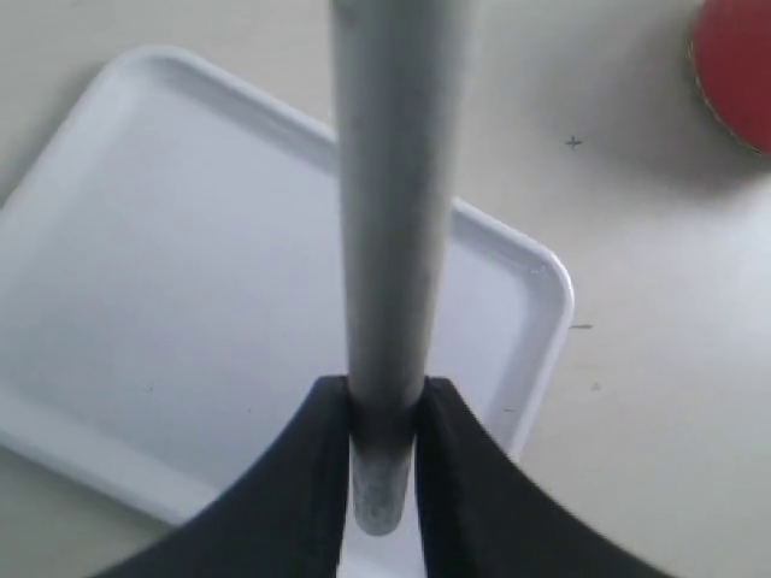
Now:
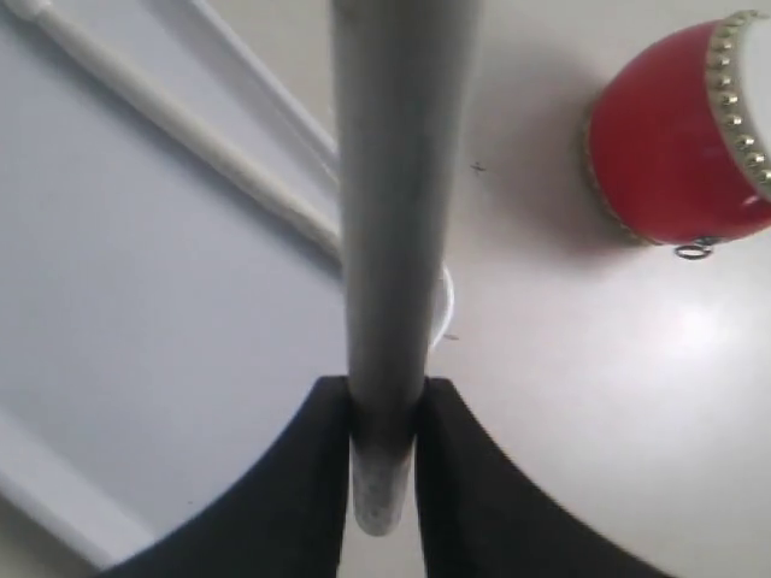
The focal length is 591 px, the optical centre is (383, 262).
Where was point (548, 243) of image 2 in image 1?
[671, 196]
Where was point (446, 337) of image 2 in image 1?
[576, 328]
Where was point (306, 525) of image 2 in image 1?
on the gripper
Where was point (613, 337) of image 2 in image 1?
[769, 276]
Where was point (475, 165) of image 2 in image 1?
[570, 140]
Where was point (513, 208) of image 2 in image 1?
[623, 170]
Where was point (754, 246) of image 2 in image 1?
out of view
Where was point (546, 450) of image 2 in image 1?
[708, 414]
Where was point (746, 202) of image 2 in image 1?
out of view
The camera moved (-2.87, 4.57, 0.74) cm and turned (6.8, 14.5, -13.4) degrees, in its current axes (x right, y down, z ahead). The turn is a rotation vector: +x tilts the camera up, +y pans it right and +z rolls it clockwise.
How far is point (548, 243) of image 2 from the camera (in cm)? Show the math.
Same point in image 1: (671, 196)
Lens distortion: small
Without the rotation = (671, 196) rotated by (-6.8, -14.5, 13.4) degrees = (503, 315)
Parallax in y = 315 - 243 = 72 px
Pixels from centre = 315 - 262 = 53 px
Depth = (focal length * move down - pixels from centre * move ahead) / parallax = (591 * 4.57 - 53 * 0.74) / 72 = (2700.87 - 39.22) / 72 = 2661.65 / 72 = 37.0 cm
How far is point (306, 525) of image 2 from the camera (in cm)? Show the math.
Same point in image 1: it moves with the camera, so can't triangulate
Estimated depth ≈ 6.8 cm
